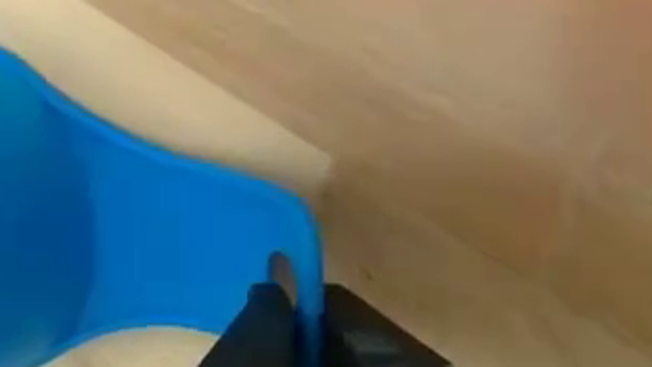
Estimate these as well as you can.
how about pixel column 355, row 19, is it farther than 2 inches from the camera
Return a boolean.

true

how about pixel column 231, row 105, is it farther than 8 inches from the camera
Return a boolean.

false

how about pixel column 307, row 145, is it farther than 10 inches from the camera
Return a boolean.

false

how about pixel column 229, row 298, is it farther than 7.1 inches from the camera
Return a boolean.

false

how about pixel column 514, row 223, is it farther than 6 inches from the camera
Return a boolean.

false

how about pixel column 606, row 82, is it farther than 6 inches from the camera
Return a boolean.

false

